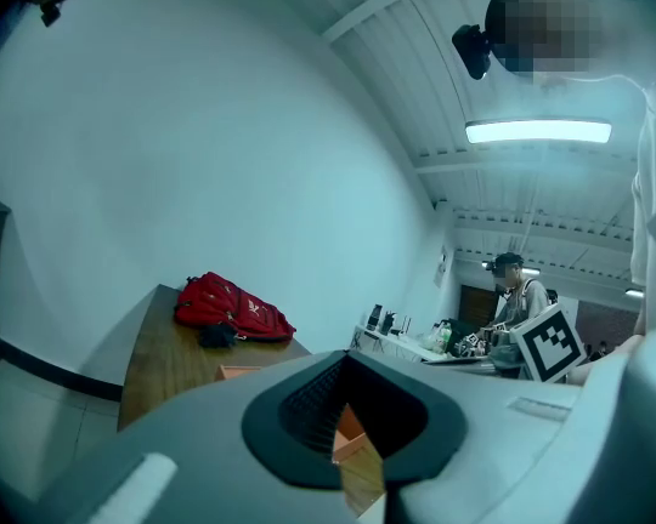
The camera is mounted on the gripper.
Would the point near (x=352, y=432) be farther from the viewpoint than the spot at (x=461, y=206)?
Nope.

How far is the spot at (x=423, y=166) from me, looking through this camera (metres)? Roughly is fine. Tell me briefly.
About 2.0 metres.

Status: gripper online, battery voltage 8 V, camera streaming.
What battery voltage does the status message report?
8 V

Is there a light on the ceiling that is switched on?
Yes, a bright rectangular light is on overhead.

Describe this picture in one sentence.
A wide-angle view of a white-walled room shows a red bag on a wooden surface at left, with a person standing by a cluttered table in the background at right.

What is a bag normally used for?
A bag is normally used for carrying belongings.

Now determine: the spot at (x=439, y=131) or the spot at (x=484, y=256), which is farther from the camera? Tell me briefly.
The spot at (x=484, y=256) is more distant.

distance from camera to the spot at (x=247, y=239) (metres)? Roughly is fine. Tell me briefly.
Roughly 0.9 metres from the viewpoint.

